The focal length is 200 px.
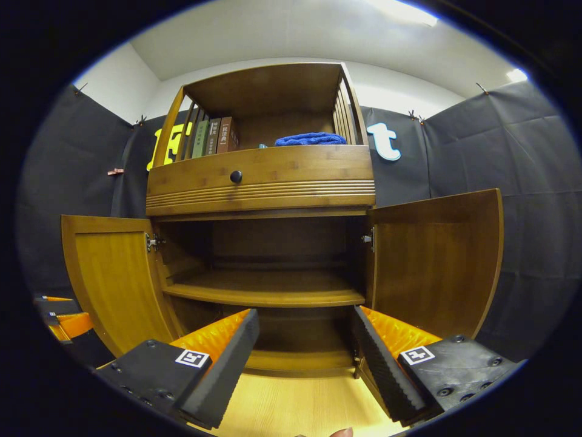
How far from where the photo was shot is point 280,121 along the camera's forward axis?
77.1 centimetres

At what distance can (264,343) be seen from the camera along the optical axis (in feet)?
1.876

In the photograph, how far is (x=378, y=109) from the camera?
0.997 meters

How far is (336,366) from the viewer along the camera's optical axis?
410 millimetres

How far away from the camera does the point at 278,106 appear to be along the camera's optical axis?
690 mm

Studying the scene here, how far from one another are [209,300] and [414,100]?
1.824m

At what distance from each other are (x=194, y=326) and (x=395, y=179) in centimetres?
121.2

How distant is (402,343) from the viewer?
0.237 ft

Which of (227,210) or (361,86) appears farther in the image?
(361,86)

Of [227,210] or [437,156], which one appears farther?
[437,156]

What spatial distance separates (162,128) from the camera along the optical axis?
15.73 inches

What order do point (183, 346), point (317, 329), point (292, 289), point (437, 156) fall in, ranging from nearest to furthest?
point (183, 346) → point (292, 289) → point (317, 329) → point (437, 156)

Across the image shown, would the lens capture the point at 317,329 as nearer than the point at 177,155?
No

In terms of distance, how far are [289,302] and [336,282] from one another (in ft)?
0.638

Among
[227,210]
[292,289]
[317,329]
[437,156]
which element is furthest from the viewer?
[437,156]

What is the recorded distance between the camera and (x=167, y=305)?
41.0cm

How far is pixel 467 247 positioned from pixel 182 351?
23.6cm

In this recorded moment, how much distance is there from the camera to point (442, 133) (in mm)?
809

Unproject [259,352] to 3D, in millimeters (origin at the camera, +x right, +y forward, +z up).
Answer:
(-117, 512, -520)

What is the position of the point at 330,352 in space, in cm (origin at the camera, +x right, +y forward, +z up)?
(12.2, 49.3, -50.8)

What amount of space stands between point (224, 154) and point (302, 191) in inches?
7.53

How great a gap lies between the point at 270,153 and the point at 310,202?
139 millimetres

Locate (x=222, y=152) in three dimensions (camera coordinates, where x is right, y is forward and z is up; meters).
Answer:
(-0.240, 0.609, 0.260)
